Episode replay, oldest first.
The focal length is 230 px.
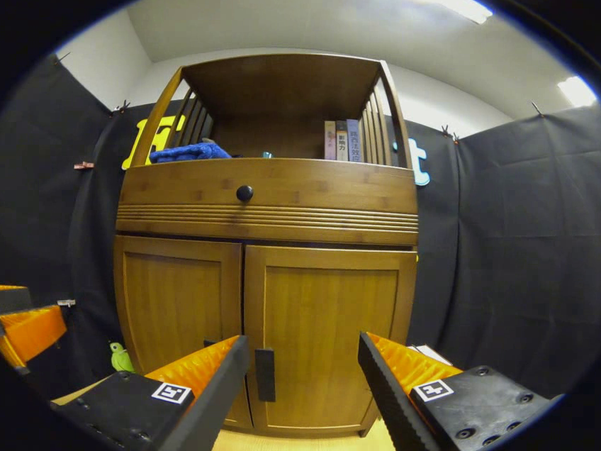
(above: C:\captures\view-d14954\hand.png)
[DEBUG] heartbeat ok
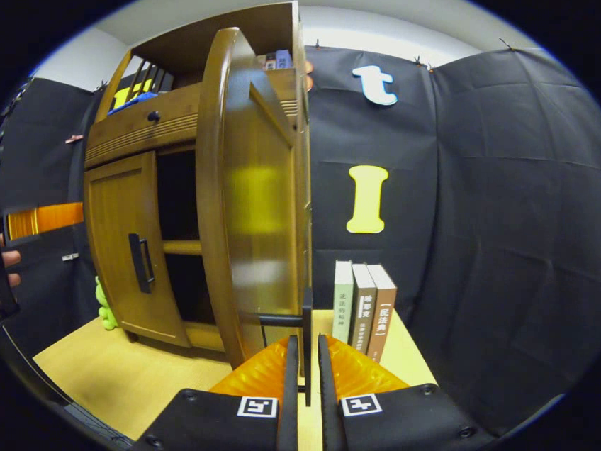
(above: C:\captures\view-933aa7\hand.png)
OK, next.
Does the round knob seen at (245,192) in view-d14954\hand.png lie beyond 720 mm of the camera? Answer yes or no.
no
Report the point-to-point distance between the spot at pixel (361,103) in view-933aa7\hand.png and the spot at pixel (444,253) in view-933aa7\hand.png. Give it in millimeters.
The distance is about 862 mm.
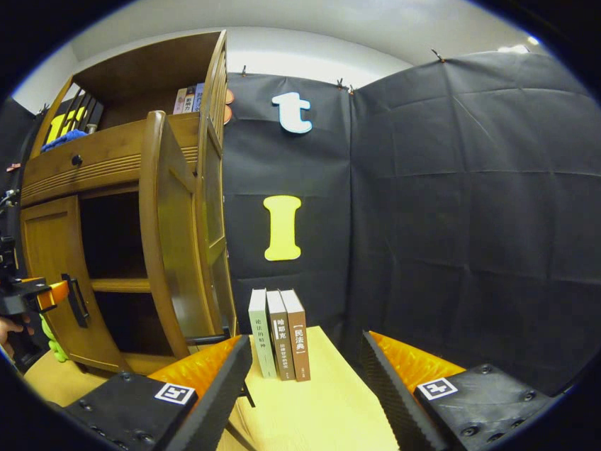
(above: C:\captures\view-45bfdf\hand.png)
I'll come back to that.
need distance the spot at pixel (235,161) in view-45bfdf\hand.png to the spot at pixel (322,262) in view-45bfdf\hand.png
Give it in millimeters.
Just about 676 mm.
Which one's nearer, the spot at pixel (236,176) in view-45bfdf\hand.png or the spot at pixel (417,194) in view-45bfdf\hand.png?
The spot at pixel (417,194) in view-45bfdf\hand.png is closer to the camera.
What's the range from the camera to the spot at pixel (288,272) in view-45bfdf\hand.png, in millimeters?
Approximately 1036 mm.
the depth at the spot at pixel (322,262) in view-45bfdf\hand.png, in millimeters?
1096 mm from the camera.
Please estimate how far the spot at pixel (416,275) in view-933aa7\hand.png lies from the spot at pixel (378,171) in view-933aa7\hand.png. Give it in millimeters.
Straight line: 608 mm.
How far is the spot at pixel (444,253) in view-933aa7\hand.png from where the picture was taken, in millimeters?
Depth: 893 mm.
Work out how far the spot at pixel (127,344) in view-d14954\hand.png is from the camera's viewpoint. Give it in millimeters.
Estimated at 302 mm.
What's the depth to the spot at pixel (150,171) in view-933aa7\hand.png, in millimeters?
I'd say 360 mm.
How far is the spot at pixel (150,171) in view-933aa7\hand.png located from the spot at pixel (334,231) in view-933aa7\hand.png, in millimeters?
Just about 751 mm.
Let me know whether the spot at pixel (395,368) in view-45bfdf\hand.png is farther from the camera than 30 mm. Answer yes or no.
yes
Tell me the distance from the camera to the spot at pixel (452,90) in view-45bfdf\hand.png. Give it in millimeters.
It's roughly 586 mm from the lens.
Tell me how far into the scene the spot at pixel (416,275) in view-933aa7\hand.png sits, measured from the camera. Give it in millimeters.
Estimated at 1012 mm.
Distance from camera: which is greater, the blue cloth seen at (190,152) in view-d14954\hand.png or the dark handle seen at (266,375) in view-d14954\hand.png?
I'd go with the blue cloth.
